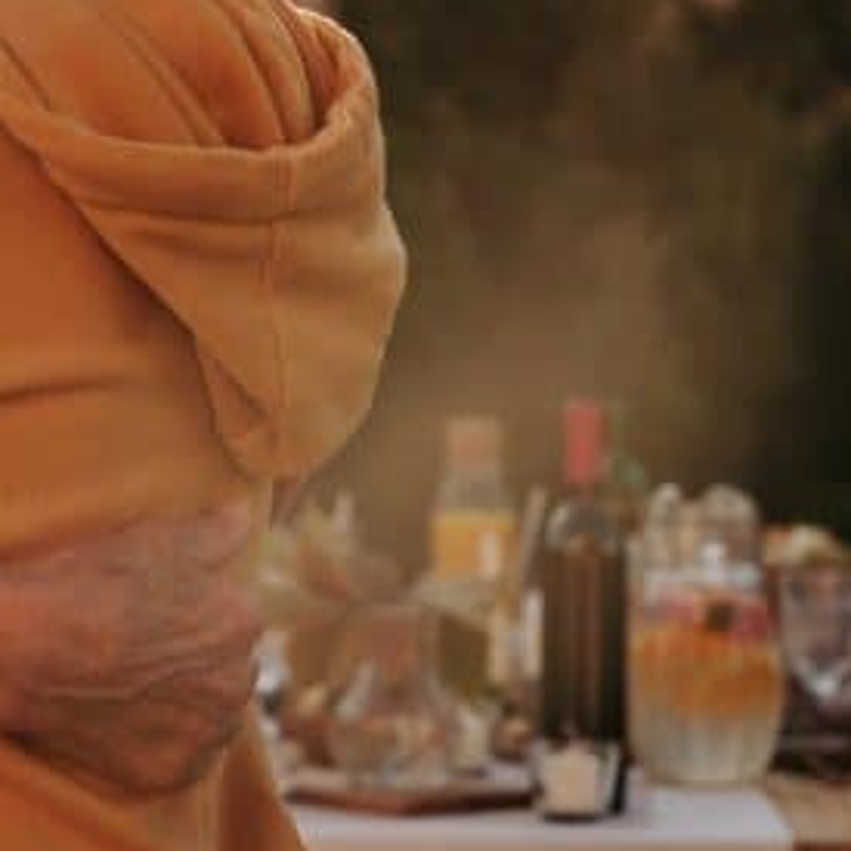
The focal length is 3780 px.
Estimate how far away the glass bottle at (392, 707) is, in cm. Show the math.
Edges: (394, 603), (394, 786)
Physical size ≈ 21.0 cm
Size in the image = 786 - 603 = 183 px
Depth = focal length · physical size / size in the image = 3780 · 21.0 / 183 = 433.8 cm
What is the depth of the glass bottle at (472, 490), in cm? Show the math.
Edges: (479, 414), (469, 588)
Physical size ≈ 24.1 cm
Size in the image = √((479 - 469)² + (588 - 414)²) = 174 px
Depth = focal length · physical size / size in the image = 3780 · 24.1 / 174 = 523.6 cm
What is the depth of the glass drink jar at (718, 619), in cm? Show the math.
Edges: (709, 489), (709, 789)
Physical size ≈ 35.7 cm
Size in the image = 789 - 489 = 300 px
Depth = focal length · physical size / size in the image = 3780 · 35.7 / 300 = 449.8 cm
